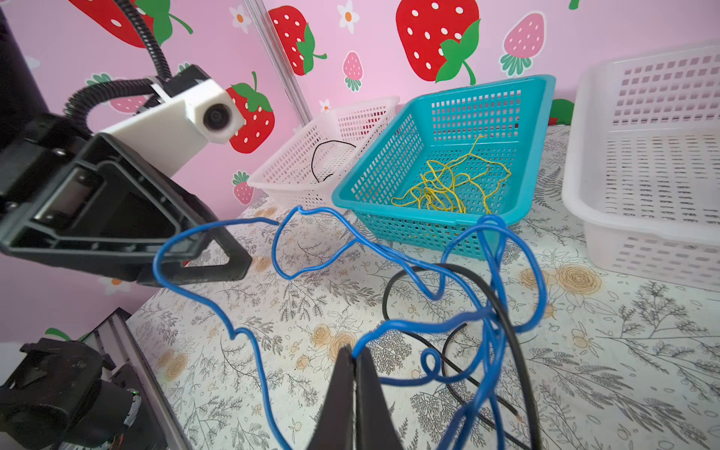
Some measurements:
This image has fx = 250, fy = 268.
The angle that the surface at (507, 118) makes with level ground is 80°.
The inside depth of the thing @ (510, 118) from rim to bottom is 0.10 m.
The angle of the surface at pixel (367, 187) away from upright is 13°.
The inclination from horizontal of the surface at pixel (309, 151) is 79°.
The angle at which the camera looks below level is 38°.
